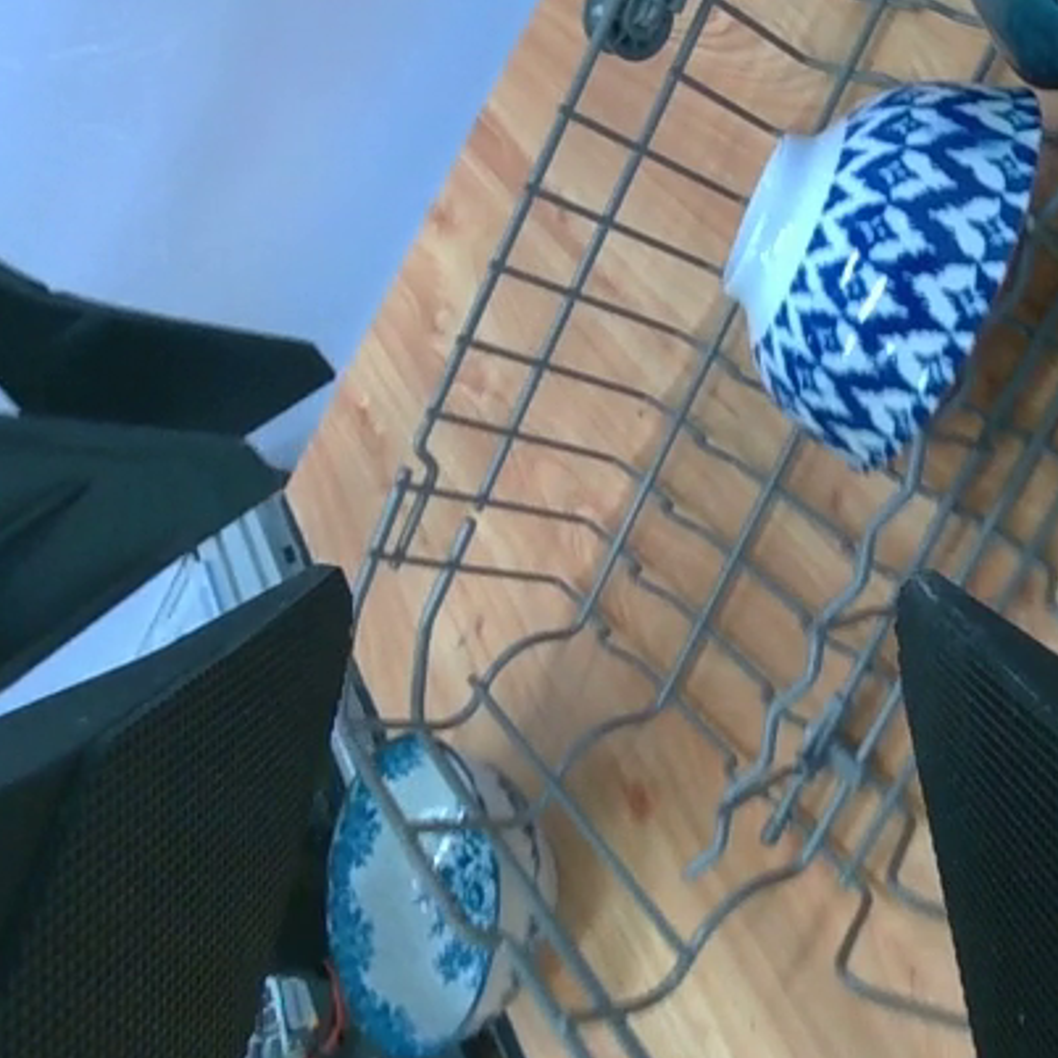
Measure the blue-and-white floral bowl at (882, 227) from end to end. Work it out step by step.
Physical size ≈ 9.5 cm
Edge pixels: (793, 420), (948, 86)
Apparent size = sqrt((948 - 793)^2 + (420 - 86)^2) = 368 px
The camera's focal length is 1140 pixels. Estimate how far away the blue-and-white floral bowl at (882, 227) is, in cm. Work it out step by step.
Depth = focal length * physical size / apparent size = 1140 * 9.5 / 368 = 29.4 cm
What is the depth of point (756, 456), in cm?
42.0
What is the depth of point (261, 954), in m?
0.119
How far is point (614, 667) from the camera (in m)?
0.454
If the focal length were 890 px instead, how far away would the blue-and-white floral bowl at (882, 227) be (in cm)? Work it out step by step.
Depth = focal length * physical size / apparent size = 890 * 9.5 / 368 = 23.0 cm
